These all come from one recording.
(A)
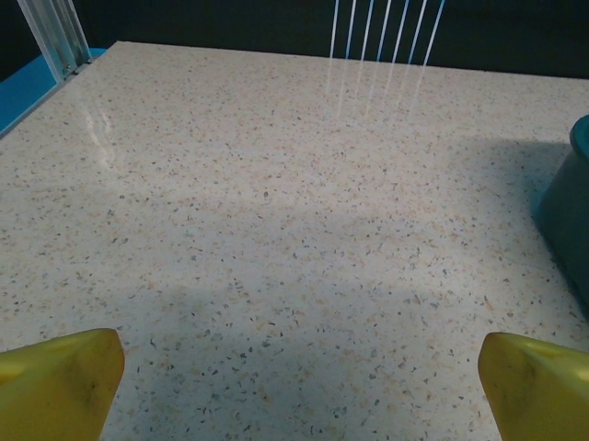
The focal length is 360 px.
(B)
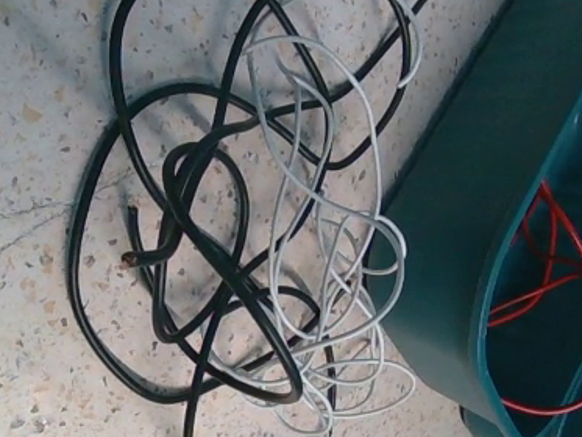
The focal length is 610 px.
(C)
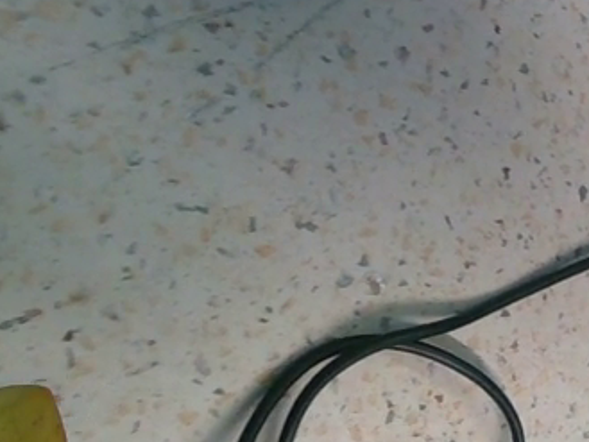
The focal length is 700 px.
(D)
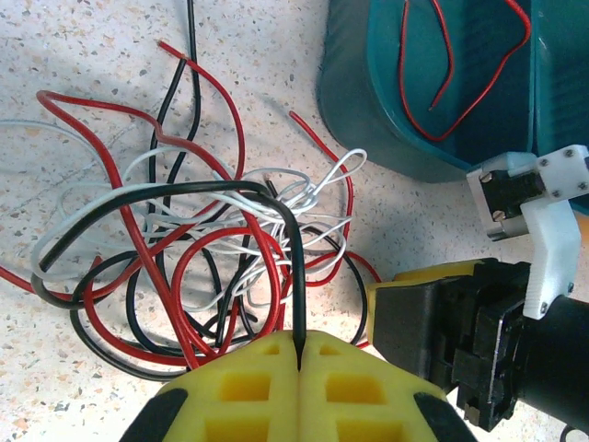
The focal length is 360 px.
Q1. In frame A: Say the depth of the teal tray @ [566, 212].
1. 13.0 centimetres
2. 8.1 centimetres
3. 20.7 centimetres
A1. 3

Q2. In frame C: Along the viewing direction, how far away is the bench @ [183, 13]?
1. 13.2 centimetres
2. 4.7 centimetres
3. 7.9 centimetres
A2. 1

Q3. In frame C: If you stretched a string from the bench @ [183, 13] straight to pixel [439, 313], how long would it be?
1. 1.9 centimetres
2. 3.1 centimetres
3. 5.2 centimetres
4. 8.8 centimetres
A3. 4

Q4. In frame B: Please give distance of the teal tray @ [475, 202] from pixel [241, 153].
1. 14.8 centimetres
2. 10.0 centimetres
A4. 2

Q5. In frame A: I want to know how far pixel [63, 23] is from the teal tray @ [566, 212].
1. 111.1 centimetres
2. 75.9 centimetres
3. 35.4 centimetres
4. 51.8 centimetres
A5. 4

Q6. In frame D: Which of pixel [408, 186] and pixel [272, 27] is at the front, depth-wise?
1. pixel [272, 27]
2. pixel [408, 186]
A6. 1

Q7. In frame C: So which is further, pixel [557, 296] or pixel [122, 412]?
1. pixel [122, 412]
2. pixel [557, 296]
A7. 2

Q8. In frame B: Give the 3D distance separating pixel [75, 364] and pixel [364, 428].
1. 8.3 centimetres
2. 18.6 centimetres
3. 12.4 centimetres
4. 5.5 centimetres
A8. 2

